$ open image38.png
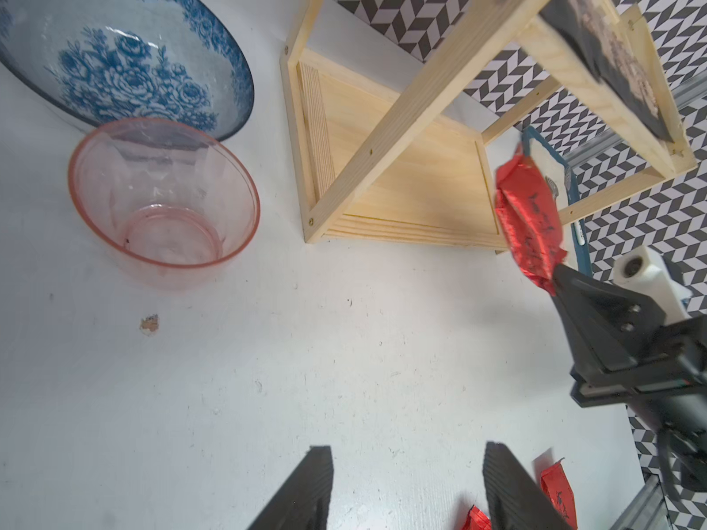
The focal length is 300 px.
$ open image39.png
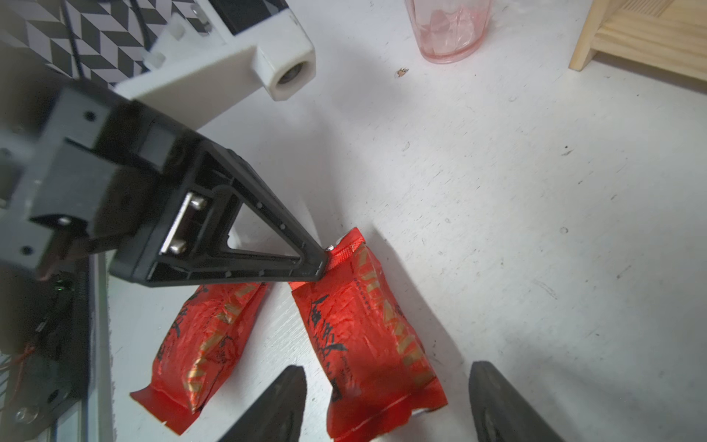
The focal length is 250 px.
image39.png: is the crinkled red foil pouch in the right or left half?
left
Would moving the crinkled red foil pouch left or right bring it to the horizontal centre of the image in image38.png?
left
